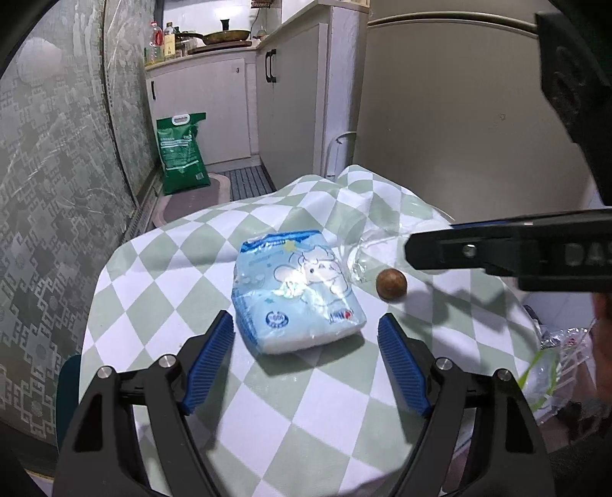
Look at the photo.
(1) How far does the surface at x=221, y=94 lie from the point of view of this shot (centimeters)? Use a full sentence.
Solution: The surface at x=221, y=94 lies at roughly 95.7 cm from the camera.
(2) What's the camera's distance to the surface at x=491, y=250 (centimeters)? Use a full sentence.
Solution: The surface at x=491, y=250 is at a depth of 6.6 cm.
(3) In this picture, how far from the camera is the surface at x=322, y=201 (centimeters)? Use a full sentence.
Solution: The distance between the lens and the surface at x=322, y=201 is 18.8 cm.
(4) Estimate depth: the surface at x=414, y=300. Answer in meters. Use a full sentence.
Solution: From where the picture was taken, the surface at x=414, y=300 is about 0.133 m away.
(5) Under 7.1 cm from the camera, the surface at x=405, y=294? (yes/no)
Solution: No.
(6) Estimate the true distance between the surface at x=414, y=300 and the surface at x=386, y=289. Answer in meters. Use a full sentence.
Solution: The real-world distance between the surface at x=414, y=300 and the surface at x=386, y=289 is approximately 0.021 m.
